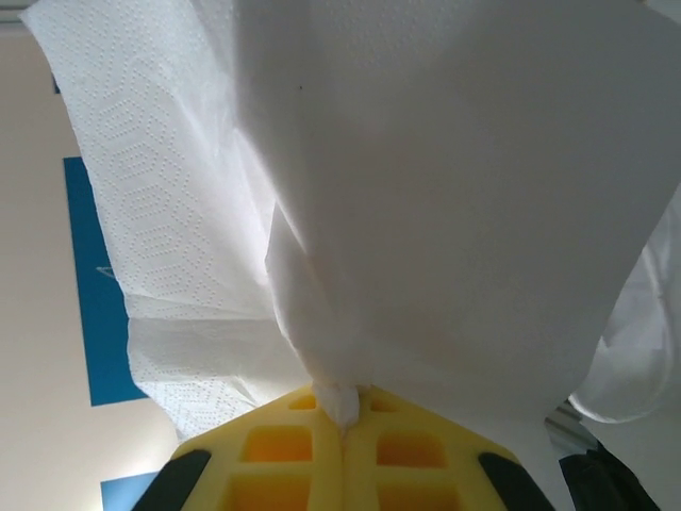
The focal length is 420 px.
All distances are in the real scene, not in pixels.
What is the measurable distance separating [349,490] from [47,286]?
648 millimetres

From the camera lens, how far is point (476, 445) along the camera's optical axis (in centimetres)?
6.5

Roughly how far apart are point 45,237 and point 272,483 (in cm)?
63.9

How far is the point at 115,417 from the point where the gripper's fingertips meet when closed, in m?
0.63

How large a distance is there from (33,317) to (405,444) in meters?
0.65

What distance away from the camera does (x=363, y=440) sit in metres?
0.07

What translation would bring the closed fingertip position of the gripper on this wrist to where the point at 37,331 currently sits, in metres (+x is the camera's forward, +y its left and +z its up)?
(0.471, 0.412, -0.070)

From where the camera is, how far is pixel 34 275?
56.1 cm

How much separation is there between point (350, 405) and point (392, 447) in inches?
0.41

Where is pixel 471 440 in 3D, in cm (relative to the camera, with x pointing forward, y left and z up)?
(6.7, -2.1, -3.0)

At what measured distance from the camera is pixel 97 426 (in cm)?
59.2

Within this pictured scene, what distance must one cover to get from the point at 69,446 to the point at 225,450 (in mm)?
676

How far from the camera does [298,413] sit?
0.07 metres

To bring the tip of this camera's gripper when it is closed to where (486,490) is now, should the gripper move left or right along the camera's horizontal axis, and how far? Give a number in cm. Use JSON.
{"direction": "right", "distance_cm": 1.8}

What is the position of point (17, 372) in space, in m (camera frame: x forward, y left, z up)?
(0.561, 0.435, -0.158)

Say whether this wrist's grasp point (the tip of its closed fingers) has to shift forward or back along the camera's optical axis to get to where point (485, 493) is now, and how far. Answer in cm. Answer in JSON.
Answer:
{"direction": "back", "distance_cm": 4.0}

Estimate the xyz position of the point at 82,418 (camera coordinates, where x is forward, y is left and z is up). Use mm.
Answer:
(586, 362, -231)

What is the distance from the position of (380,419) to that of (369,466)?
1.4 centimetres

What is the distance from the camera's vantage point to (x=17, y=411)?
563mm

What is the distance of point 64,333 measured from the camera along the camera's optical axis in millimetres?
574

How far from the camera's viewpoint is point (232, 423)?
0.236ft

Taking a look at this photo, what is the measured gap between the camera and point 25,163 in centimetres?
55.2

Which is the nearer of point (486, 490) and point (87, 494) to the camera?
point (486, 490)

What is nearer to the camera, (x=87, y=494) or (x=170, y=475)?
(x=170, y=475)
